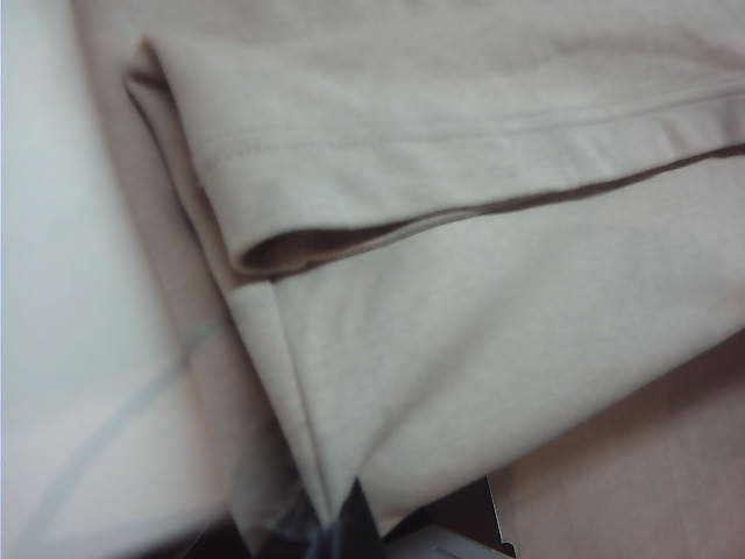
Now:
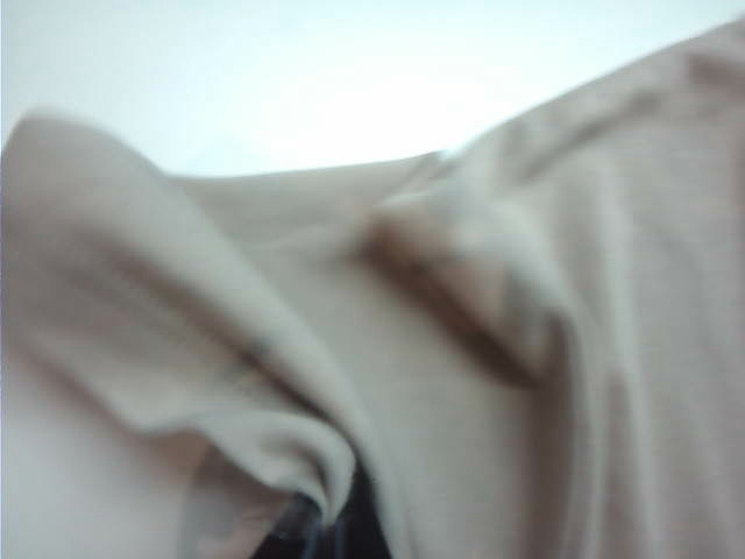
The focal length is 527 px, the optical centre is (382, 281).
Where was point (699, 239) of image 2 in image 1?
out of view
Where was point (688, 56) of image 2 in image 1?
out of view
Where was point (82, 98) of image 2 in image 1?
out of view
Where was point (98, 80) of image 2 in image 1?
out of view
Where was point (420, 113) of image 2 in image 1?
out of view
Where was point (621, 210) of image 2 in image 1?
out of view
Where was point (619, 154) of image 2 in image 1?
out of view
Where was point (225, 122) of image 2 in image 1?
out of view
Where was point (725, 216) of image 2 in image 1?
out of view
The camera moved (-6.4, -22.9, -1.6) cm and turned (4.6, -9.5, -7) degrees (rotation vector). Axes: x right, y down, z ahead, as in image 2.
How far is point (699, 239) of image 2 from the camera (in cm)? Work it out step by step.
In image 1: out of view, so can't triangulate
Depth by eye ≈ 19.7 cm
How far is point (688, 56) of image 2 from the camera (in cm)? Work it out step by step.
In image 1: out of view, so can't triangulate
Depth by eye ≈ 19.5 cm
